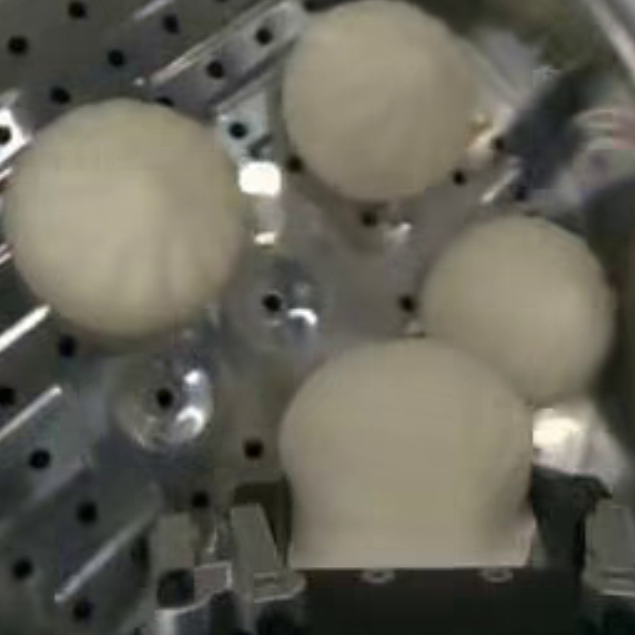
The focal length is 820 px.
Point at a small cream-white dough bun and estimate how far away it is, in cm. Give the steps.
Position in the image: (120, 200)
Opposite edges: (88, 105), (163, 330)
Size in the image = √((163 - 88)² + (330 - 105)²) = 237 px
True size ≈ 7.2 cm
Depth = focal length · true size / size in the image = 820 · 7.2 / 237 = 24.9 cm
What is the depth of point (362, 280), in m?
0.316
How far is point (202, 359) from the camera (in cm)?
28.9
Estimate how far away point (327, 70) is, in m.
0.288
